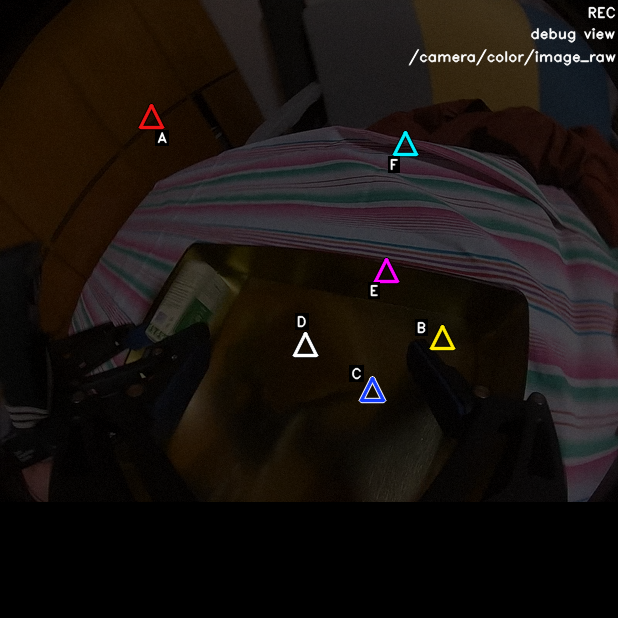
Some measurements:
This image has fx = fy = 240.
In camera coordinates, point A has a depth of 22.7 inches.
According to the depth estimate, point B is 5.4 inches from the camera.
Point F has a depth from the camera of 9.4 inches.
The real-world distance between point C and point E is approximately 3.1 inches.
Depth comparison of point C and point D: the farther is point D.
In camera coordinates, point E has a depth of 5.3 inches.
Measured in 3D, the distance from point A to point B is 38.9 inches.
